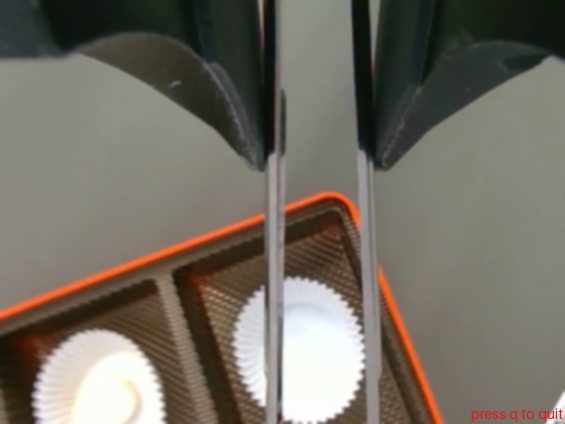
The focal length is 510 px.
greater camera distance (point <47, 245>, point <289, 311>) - point <47, 245>
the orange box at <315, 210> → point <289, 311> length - 5.7 centimetres
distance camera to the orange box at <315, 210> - 26.5 centimetres
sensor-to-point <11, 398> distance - 27.5 centimetres
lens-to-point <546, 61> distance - 31.9 centimetres
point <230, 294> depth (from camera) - 29.8 centimetres
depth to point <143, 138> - 34.1 centimetres
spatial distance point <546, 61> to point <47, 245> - 34.4 centimetres
